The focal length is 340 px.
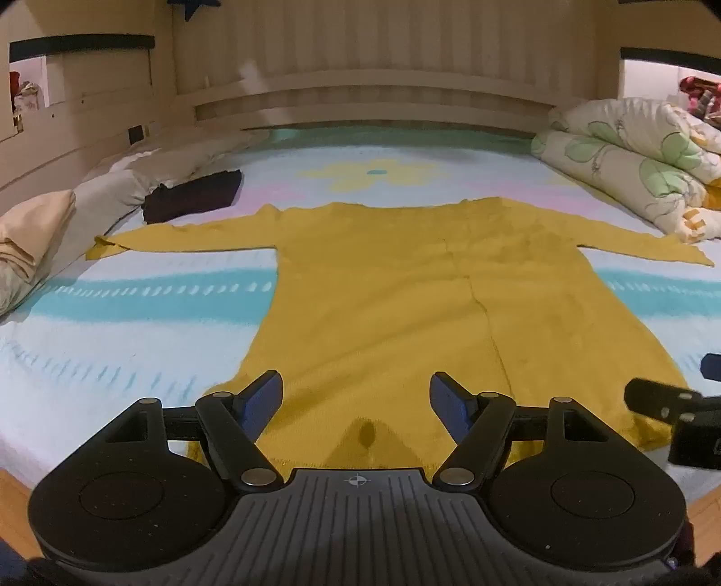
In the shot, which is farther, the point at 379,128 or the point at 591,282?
the point at 379,128

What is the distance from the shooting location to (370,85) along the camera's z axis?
1.061 meters

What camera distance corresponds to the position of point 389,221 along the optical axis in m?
0.456

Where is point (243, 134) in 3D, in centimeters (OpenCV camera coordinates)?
(-41.1, -61.1, 105.5)

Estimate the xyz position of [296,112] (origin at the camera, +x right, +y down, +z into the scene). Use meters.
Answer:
(-0.230, -0.723, 1.107)

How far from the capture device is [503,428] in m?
0.081

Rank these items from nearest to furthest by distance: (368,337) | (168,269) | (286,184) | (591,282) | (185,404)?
(185,404)
(368,337)
(591,282)
(168,269)
(286,184)

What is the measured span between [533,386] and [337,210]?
381mm

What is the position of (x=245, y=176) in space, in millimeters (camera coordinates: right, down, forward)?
(-261, -299, 722)

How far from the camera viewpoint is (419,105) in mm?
1087

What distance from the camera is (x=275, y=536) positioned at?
0.150 ft

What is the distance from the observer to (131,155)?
76.5cm

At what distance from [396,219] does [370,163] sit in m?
0.373

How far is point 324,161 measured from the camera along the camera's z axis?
2.601ft

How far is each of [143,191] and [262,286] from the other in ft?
1.756

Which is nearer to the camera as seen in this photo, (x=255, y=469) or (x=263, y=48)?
(x=255, y=469)

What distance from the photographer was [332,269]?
0.351m

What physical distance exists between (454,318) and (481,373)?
0.063 m

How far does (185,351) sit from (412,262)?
0.243m

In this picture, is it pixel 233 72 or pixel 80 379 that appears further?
pixel 233 72

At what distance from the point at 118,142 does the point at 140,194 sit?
1.434 feet

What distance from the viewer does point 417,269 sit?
1.130ft

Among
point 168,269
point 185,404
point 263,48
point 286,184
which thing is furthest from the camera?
point 263,48
